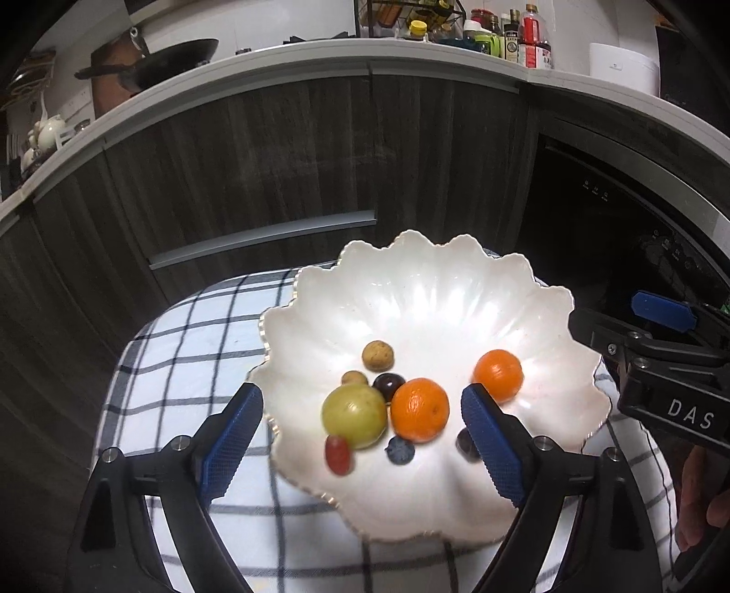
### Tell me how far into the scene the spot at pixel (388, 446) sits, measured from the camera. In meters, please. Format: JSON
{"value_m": 0.190}

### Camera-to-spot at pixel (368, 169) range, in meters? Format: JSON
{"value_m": 0.540}

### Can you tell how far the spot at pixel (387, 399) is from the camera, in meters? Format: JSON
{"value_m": 0.210}

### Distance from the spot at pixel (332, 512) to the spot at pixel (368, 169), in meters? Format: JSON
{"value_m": 0.583}

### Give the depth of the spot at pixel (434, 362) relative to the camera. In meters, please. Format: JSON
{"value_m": 0.255}

